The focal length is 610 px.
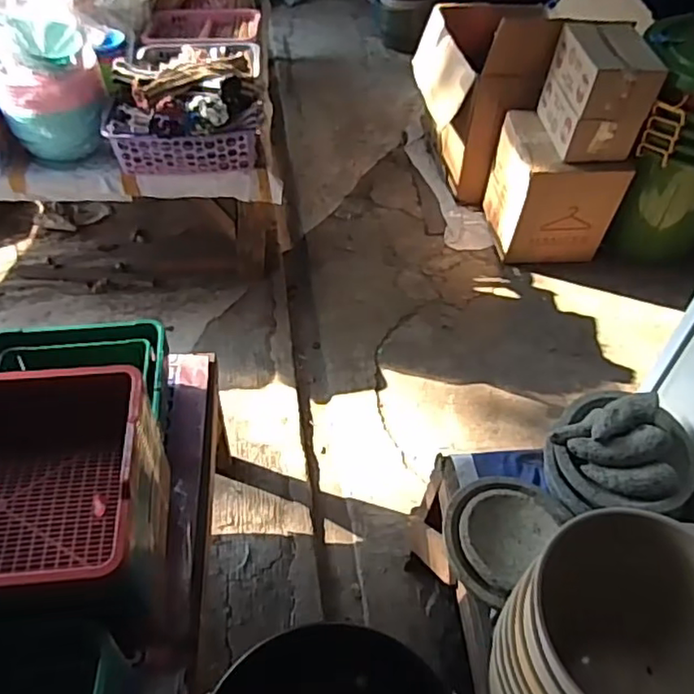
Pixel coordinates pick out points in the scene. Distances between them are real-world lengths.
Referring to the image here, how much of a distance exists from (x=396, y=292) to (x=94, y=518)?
144.0 cm

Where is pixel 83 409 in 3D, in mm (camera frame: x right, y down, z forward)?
(-385, 92, 896)

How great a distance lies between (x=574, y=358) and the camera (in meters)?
1.901

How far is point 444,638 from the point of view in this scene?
1.352 metres

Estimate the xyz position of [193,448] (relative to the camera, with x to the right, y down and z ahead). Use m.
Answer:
(-0.300, 0.198, 1.195)

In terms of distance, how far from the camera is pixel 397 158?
2572 mm

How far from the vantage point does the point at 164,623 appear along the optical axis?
89.6cm

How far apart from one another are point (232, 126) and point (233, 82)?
0.115 m

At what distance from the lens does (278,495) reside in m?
1.611

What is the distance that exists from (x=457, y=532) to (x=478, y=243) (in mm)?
1441

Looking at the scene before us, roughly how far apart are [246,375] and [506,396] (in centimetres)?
77.4

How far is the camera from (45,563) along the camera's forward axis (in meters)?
0.774

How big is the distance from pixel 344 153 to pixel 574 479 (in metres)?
1.958

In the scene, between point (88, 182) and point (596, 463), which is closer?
point (596, 463)

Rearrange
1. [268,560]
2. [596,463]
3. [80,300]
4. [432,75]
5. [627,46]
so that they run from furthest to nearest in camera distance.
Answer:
[432,75] > [80,300] > [627,46] > [268,560] > [596,463]

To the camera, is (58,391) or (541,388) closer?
(58,391)

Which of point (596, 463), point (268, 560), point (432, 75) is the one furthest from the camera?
point (432, 75)

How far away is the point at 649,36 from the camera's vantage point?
1.819 meters

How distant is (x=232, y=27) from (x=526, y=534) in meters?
2.104

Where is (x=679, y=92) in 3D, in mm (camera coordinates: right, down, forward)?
(932, -713, 1721)

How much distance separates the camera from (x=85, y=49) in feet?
5.458

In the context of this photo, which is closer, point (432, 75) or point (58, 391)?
point (58, 391)

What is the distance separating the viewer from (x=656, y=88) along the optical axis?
1.726m
